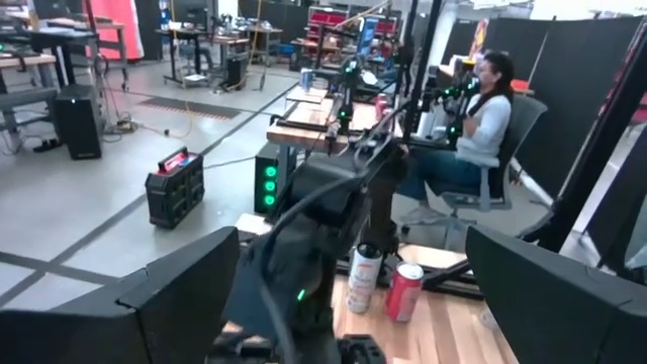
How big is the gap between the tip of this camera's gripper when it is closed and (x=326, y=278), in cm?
21.3

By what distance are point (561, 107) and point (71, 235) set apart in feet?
14.39

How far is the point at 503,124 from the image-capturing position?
5.741 feet

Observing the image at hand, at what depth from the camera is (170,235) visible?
7.242 ft

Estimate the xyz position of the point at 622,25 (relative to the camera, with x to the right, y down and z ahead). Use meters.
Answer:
(2.558, -1.372, 2.799)

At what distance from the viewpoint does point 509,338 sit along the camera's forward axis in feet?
0.29

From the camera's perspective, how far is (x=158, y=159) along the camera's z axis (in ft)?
10.49

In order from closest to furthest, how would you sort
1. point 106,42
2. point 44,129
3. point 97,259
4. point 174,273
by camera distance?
point 174,273 < point 97,259 < point 44,129 < point 106,42

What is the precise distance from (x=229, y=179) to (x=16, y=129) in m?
2.03

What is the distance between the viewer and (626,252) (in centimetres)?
223.6

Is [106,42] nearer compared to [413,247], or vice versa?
[413,247]

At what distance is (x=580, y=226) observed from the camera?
10.004 feet

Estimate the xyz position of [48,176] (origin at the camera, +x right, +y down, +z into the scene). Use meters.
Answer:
(-2.303, -0.070, 2.685)

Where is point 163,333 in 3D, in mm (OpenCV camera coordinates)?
(-33, 30, 66)

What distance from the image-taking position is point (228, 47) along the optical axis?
5.76 meters

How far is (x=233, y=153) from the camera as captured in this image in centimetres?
352.0

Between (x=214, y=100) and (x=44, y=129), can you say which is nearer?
(x=44, y=129)

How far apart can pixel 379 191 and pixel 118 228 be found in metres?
2.24

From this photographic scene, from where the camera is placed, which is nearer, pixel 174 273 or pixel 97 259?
pixel 174 273

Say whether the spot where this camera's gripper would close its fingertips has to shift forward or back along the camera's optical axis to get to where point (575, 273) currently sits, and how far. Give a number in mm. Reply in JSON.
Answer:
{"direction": "back", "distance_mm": 39}

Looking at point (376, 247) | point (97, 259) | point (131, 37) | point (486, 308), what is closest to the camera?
point (376, 247)

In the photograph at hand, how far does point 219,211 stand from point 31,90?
2086 millimetres

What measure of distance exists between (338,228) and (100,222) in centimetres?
250.4

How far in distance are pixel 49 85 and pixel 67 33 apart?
1.847 ft

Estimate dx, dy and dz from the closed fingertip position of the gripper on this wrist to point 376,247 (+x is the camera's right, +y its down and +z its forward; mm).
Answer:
(96, 110, 570)

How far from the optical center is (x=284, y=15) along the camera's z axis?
5885 millimetres

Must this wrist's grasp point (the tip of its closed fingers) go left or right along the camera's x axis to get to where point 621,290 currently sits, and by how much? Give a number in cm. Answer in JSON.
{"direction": "right", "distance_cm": 4.7}
